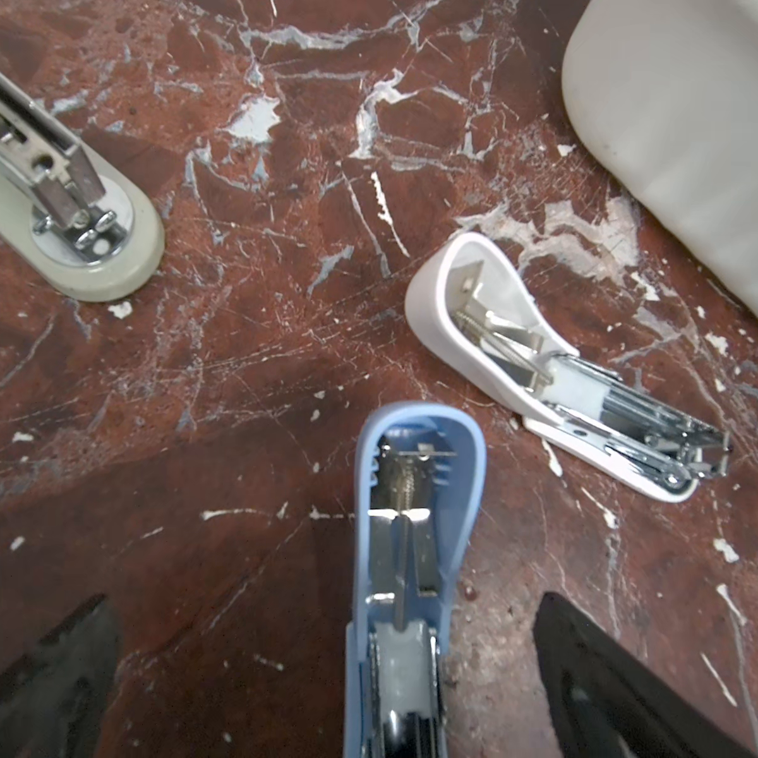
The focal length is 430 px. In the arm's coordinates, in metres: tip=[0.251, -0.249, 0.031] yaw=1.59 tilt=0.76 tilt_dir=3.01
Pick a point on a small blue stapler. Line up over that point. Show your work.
Small blue stapler: pixel (415, 525)
Going straight down, the gripper lands at: (309, 600)
Gap right in the image ≈ 0.021 m
Gap up in the image ≈ 0.019 m
Image right, in the arm's axes = (cos(yaw), sin(yaw)) = (cos(1.59), sin(1.59)) = (-0.019, 1.000)
Image up, in the arm's axes = (-sin(yaw), cos(yaw)) = (-1.000, -0.019)
Move = gap right × image right + gap up × image up = 0.021 × (-0.019, 1.000) + 0.019 × (-1.000, -0.019) = (-0.019, 0.021) m
Goal = tip + move = (0.251, -0.249) + (-0.019, 0.021) = (0.232, -0.228) m
Length of the move = √((-0.019)² + 0.021²) = 0.028 m
Lined up to begin with (within 0.02 m)? 0.028 ≥ 0.02, so no
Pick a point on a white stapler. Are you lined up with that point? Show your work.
White stapler: pixel (554, 381)
Going straight down, the gripper lands at: (309, 600)
Gap right in the image ≈ 0.069 m
Gap up in the image ≈ 0.056 m
Image right, in the arm's axes = (cos(yaw), sin(yaw)) = (cos(1.59), sin(1.59)) = (-0.019, 1.000)
Image up, in the arm's axes = (-sin(yaw), cos(yaw)) = (-1.000, -0.019)
Move = gap right × image right + gap up × image up = 0.069 × (-0.019, 1.000) + 0.056 × (-1.000, -0.019) = (-0.057, 0.068) m
Goal = tip + move = (0.251, -0.249) + (-0.057, 0.068) = (0.194, -0.181) m
Length of the move = √((-0.057)² + 0.068²) = 0.089 m
Lined up (within 0.02 m)? 0.089 ≥ 0.02, so no
